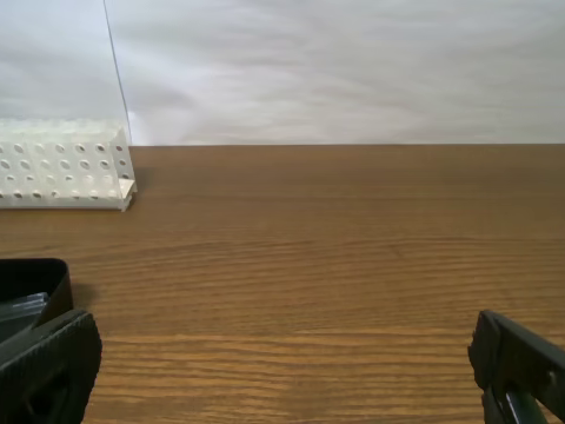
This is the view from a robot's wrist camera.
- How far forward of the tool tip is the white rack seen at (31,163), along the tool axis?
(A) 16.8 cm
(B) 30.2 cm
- (B)
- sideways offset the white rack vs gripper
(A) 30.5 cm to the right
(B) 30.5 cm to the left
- (B)
